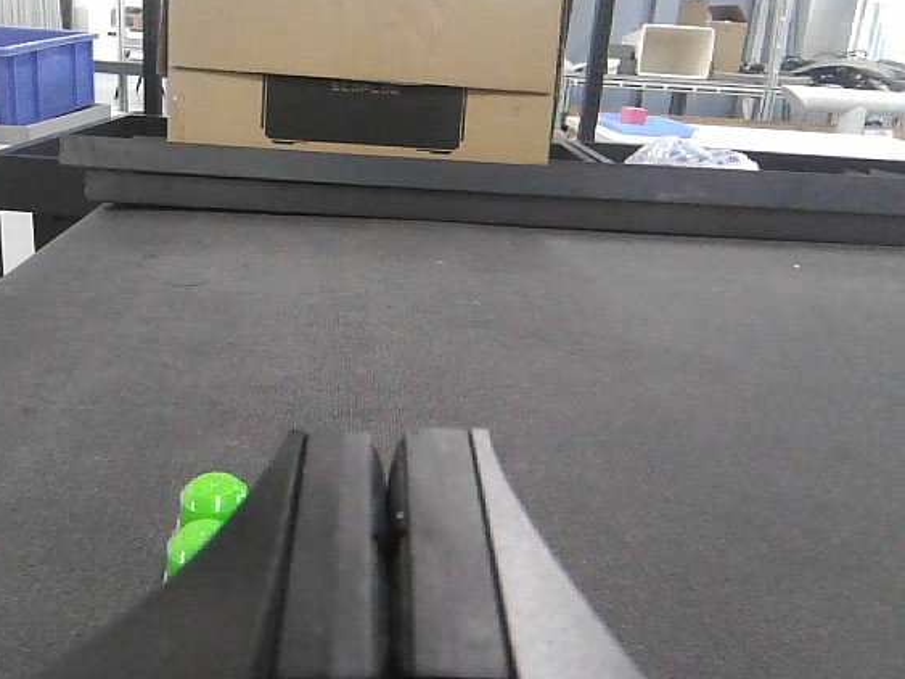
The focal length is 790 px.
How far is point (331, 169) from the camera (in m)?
0.92
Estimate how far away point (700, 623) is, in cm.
33.4
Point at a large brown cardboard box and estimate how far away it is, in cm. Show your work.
Position in the image: (357, 58)
Edges: (164, 46), (555, 72)
Span in the image = sqrt((555 - 164)^2 + (72 - 46)^2) = 392 px
Actual span: about 45.2 cm
Depth = focal length * actual span / span in the image = 790 * 45.2 / 392 = 91.1 cm
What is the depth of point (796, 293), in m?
0.77
